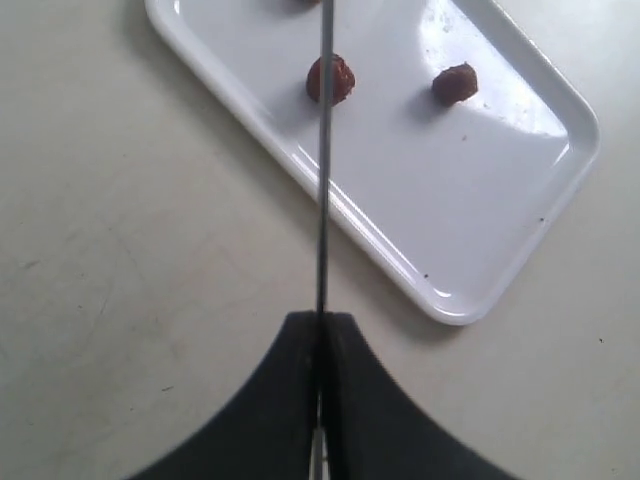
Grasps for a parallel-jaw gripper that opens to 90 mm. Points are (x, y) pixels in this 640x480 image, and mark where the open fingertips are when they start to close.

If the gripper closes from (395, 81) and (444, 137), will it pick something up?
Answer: No

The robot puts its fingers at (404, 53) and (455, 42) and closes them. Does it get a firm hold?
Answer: No

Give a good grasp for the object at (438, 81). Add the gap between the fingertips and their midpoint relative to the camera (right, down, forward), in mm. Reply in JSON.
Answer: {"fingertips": [[425, 63], [470, 120]], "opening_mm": 45, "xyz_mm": [81, -78, 309]}

